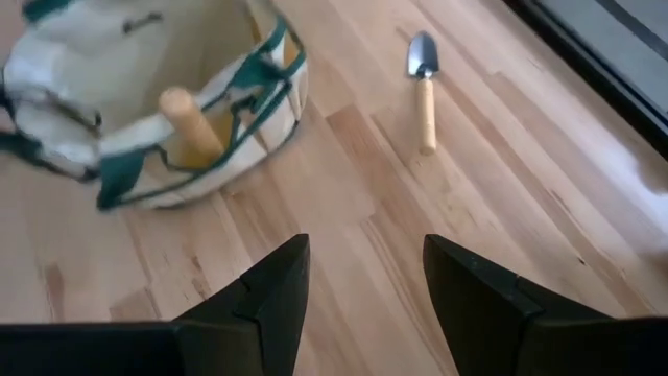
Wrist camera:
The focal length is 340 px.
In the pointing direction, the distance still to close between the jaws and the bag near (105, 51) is 0.194 m.
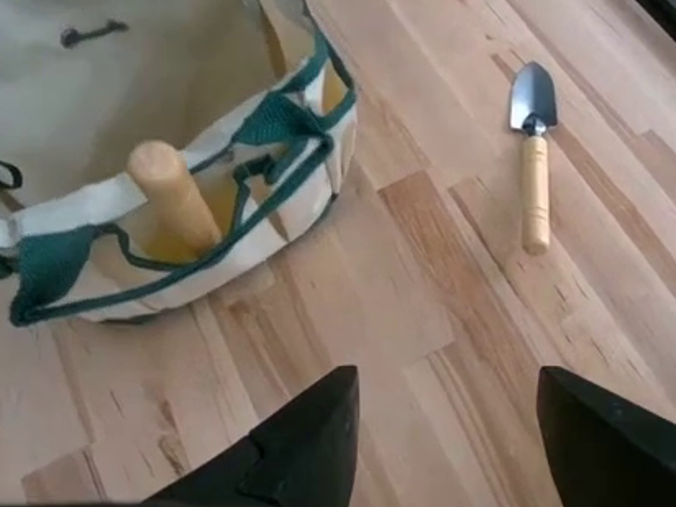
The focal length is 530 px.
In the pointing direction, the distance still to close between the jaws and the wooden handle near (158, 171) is 0.076 m.
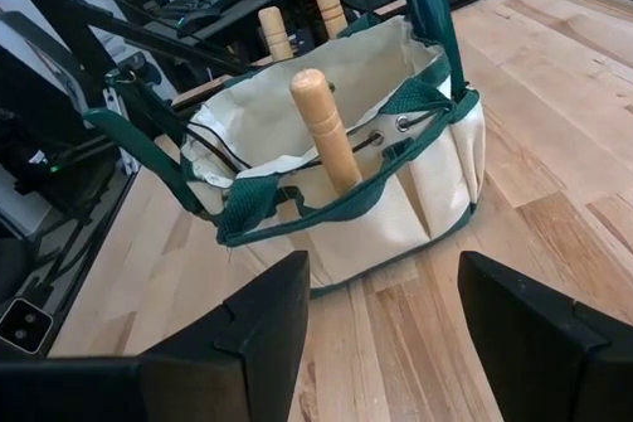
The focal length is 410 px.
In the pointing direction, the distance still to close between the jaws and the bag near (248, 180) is 0.124 m.
